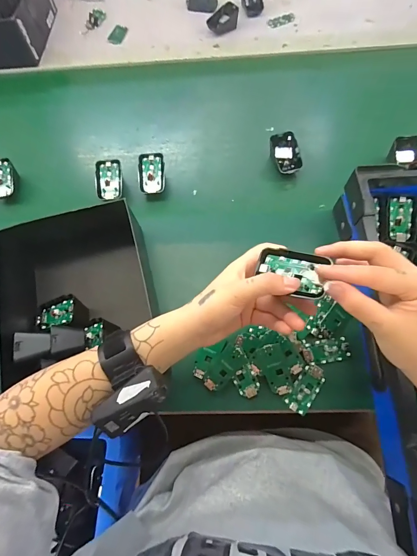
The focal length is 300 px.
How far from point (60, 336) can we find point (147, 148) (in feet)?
1.263

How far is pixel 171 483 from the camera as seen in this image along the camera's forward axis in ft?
1.374

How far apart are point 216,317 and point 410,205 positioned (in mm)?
352

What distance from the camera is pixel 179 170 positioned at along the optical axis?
0.545 meters

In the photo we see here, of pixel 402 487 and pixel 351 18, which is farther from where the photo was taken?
pixel 351 18

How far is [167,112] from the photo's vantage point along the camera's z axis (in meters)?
0.623

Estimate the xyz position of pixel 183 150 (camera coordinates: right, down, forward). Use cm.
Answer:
(-4.7, -23.9, 56.5)

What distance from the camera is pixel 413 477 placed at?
307mm

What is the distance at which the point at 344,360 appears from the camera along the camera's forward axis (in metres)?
0.407

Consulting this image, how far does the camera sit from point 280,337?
40.6 centimetres

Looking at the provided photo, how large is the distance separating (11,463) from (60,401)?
2.30 inches

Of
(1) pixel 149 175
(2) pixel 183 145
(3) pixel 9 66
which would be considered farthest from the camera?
(3) pixel 9 66

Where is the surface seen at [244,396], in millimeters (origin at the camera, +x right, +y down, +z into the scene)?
(47, 156, 398)

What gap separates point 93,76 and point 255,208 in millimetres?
503

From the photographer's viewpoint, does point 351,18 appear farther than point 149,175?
Yes

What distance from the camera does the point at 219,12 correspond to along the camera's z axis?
2.264ft

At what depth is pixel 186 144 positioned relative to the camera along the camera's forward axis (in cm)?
57.4

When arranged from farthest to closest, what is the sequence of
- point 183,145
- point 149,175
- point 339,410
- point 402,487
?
1. point 183,145
2. point 149,175
3. point 339,410
4. point 402,487

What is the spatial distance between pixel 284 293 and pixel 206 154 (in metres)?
0.376

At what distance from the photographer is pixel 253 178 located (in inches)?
20.94

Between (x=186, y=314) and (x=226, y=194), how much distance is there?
295 mm

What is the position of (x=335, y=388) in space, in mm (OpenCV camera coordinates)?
(167, 146, 399)

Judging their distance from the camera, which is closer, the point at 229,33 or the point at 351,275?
the point at 351,275
